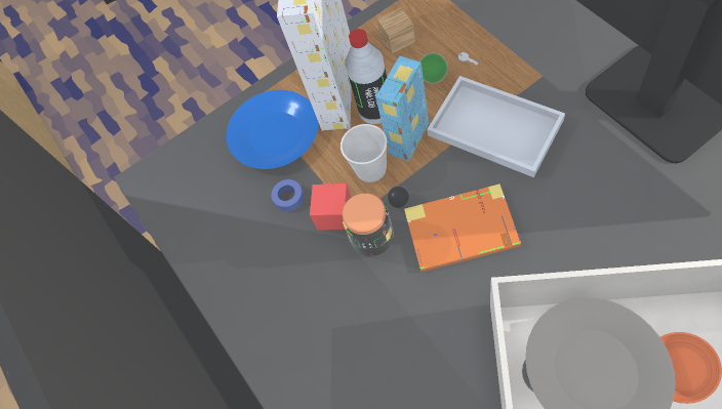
1. Is it the case that the surface at (449, 33) lies farther from the camera than the plate at (600, 370)?
Yes
2. From where this photo was taken, how far away is the surface at (284, 158)? No need to be exact.
1198 millimetres
3. Straight-line distance, the book at (462, 228) to the surface at (449, 33)? No need to be exact.
436 millimetres
4. What's the range from the camera to the box at (403, 108)? No need to be exact.
1041 millimetres
5. What's the z-distance of the surface at (380, 161) from the camera? No need to be exact.
1098 millimetres
6. How far away does the book at (462, 228) sit from the point where this was shot? No need to be exact.
1076 millimetres
7. Give me the depth of the surface at (636, 285). No need to be exact.
932 millimetres
8. Any idea how far the surface at (380, 161) is from the plate at (600, 370)? No need to be exact.
480 millimetres
